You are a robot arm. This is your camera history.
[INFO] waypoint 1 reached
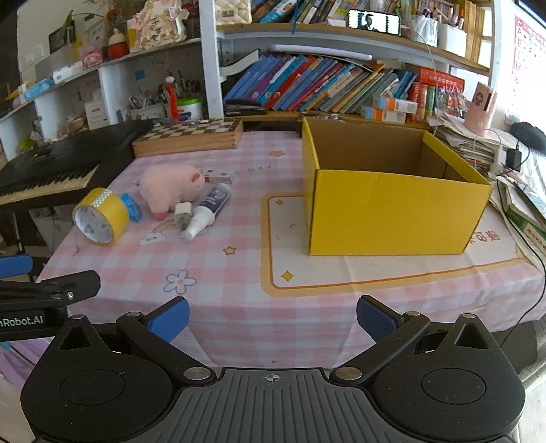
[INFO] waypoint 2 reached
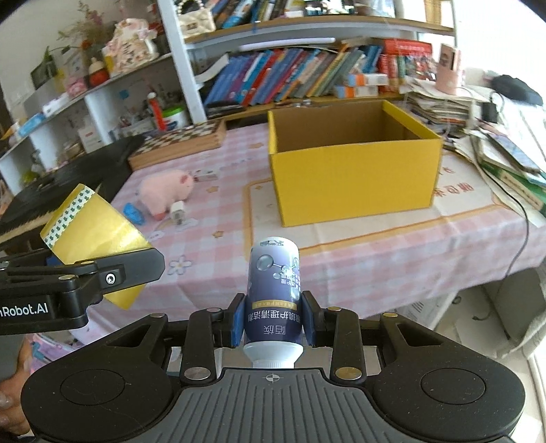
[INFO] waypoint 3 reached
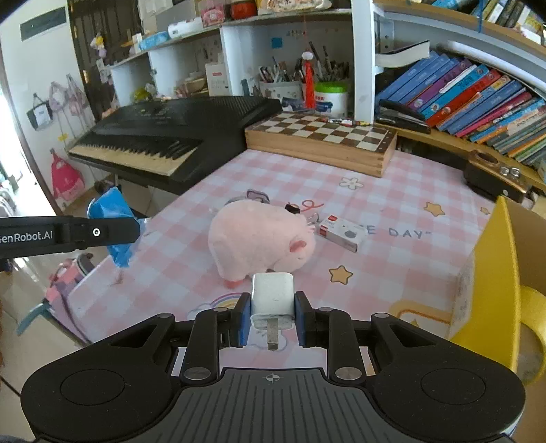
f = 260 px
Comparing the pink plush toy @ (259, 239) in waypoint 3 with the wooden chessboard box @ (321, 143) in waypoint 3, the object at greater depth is the wooden chessboard box.
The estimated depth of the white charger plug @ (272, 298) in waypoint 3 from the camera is 12.4 cm.
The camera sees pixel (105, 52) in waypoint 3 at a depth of 122.5 cm.
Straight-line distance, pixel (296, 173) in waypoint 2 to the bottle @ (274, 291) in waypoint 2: 21.8 cm.
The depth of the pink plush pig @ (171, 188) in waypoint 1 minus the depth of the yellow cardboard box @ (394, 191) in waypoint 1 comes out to 12.2 cm.
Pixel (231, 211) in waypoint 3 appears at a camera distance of 25.8 cm.
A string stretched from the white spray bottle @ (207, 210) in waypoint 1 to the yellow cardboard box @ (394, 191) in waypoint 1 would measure 24.2 cm.
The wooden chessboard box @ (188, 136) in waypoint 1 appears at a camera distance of 59.4 cm.
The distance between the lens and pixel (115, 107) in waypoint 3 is 144.2 cm.
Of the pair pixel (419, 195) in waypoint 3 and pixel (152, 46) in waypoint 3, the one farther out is pixel (152, 46) in waypoint 3.
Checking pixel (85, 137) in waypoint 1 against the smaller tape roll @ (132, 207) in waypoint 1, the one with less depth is the smaller tape roll @ (132, 207) in waypoint 1.
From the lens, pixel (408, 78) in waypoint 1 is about 68.8 cm away.
